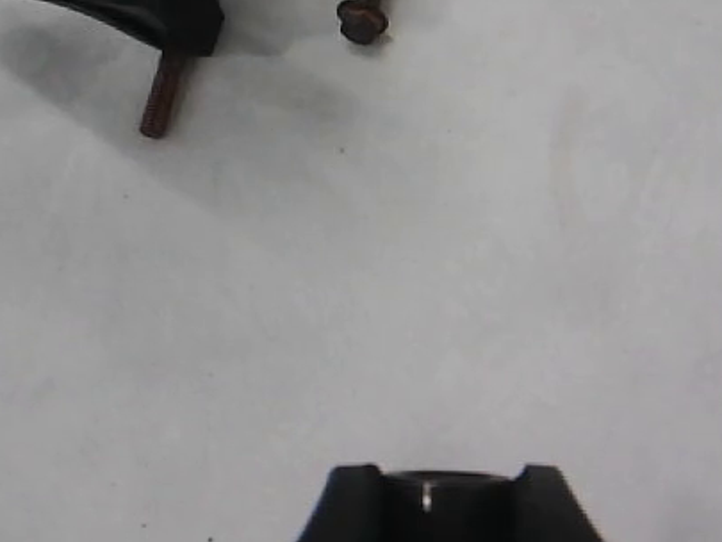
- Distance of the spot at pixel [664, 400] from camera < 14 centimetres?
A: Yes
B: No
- B
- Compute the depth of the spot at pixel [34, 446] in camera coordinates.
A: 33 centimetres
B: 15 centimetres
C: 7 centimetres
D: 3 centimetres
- A
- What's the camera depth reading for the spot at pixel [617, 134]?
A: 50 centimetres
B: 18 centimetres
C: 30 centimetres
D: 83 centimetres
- C
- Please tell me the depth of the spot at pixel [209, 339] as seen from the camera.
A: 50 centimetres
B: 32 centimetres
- B
